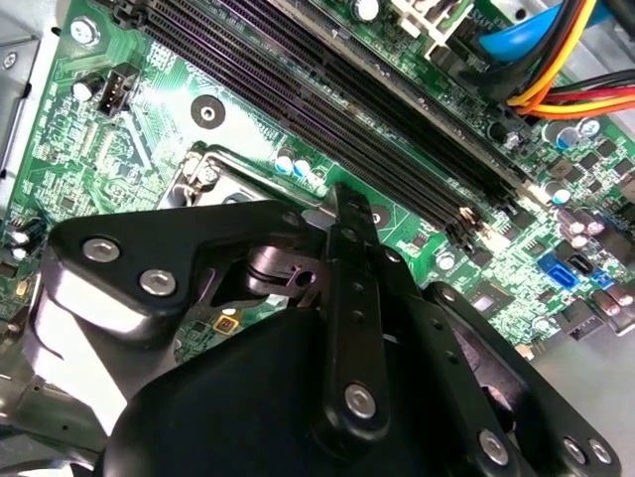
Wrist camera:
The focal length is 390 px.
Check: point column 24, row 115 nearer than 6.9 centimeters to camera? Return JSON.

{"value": false}

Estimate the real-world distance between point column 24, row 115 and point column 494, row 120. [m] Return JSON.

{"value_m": 0.170}

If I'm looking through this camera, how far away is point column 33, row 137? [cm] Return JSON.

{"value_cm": 14.1}

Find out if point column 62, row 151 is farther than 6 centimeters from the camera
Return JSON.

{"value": true}

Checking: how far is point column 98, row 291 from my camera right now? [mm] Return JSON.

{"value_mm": 65}

